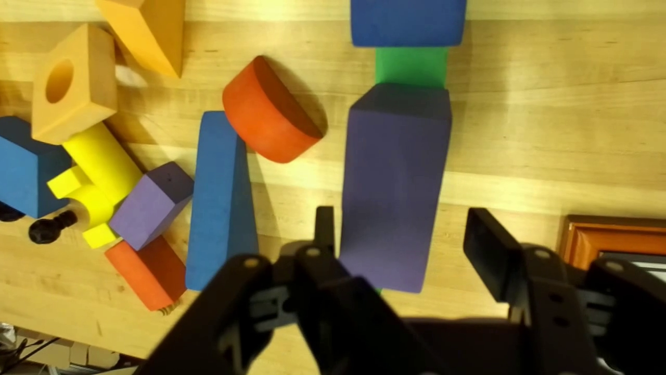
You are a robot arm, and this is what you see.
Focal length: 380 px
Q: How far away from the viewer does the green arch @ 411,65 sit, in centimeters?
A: roughly 19.6 centimeters
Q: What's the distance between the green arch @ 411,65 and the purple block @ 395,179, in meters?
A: roughly 0.083 meters
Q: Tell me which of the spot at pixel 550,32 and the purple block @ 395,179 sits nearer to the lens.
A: the purple block @ 395,179
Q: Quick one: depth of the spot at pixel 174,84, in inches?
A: roughly 12.7 inches
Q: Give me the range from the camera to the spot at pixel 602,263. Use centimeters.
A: roughly 11.6 centimeters
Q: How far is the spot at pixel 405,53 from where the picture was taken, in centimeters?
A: roughly 19.5 centimeters
